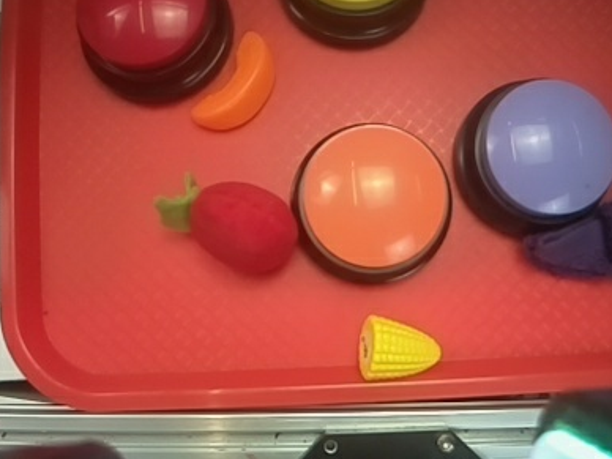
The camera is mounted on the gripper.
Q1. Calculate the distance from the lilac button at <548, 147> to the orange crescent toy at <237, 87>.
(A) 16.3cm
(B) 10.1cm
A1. A

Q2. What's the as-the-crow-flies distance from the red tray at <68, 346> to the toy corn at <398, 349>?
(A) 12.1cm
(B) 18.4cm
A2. B

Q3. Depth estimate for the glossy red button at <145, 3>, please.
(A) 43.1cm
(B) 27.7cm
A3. B

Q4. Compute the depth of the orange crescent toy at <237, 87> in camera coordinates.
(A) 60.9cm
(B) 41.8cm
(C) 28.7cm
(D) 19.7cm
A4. C

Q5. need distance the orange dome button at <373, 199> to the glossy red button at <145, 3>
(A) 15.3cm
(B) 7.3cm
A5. A

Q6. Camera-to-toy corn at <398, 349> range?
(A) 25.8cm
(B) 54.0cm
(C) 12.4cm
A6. A

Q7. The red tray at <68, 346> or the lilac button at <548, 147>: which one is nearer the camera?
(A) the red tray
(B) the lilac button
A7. B

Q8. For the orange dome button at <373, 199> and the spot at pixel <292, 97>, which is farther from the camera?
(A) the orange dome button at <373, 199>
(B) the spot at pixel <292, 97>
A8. B

